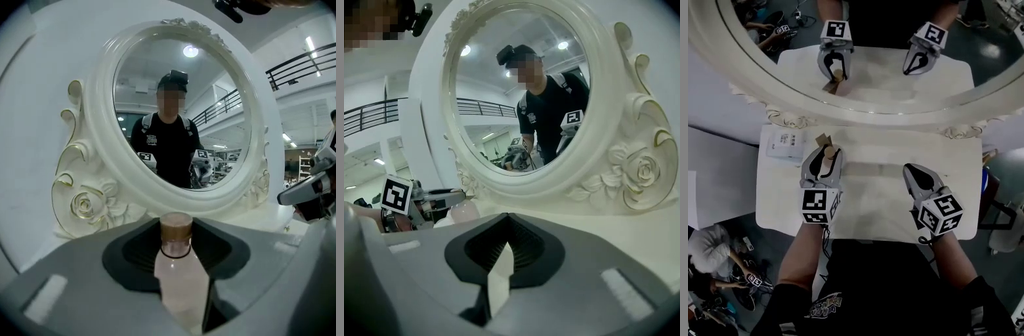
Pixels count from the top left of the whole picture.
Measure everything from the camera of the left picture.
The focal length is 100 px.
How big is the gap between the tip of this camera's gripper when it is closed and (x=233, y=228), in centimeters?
6.4

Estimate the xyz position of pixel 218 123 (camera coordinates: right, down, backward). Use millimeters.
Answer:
(2013, -1842, -3533)

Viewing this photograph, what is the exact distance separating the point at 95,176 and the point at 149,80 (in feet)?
16.59

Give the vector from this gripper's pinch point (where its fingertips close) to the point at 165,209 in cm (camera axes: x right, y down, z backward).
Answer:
(-1.9, 1.8, -6.1)

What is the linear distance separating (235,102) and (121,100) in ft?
15.97

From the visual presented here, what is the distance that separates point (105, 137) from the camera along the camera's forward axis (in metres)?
0.14

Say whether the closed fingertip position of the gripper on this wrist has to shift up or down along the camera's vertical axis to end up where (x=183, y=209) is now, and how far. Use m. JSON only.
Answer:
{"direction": "down", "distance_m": 0.023}

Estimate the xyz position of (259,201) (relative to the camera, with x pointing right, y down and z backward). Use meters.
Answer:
(0.351, 0.130, -0.282)

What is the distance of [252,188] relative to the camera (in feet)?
0.86

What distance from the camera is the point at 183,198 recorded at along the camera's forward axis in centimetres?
17.8

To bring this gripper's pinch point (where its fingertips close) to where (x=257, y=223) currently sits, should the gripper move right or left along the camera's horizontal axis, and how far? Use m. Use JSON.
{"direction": "right", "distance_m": 0.240}

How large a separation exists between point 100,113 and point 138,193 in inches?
5.77

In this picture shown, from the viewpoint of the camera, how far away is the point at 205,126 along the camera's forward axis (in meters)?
4.05

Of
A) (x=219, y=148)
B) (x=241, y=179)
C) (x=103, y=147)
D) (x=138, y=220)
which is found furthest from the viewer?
(x=219, y=148)

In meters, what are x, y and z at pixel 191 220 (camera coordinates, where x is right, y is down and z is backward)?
(0.022, 0.052, -0.088)

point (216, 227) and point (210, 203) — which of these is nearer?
point (216, 227)

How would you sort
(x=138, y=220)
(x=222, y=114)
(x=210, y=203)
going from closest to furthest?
(x=138, y=220)
(x=210, y=203)
(x=222, y=114)

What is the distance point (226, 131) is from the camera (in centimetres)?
356.8

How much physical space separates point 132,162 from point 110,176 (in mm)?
44

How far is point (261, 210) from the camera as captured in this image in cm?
25.9

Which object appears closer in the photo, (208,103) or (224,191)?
(224,191)

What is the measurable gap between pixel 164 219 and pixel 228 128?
443.3cm

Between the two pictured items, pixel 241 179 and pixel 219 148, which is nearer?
pixel 241 179

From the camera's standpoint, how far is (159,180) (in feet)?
0.55

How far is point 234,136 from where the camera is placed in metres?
3.46

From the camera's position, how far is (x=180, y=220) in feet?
0.30

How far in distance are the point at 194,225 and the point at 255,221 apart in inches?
11.10
